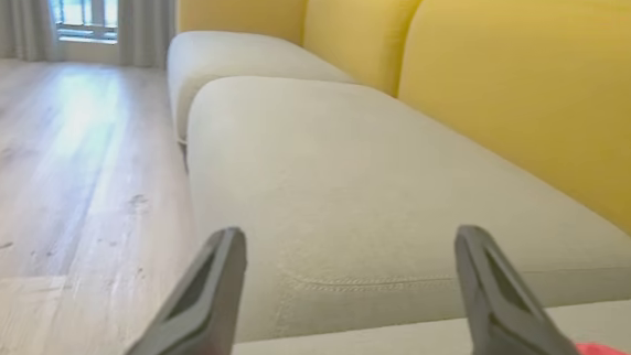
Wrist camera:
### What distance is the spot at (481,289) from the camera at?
~0.09 meters

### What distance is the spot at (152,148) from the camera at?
~1.96 meters

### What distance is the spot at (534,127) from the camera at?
~1.03 meters

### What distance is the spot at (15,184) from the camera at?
~1.54 meters

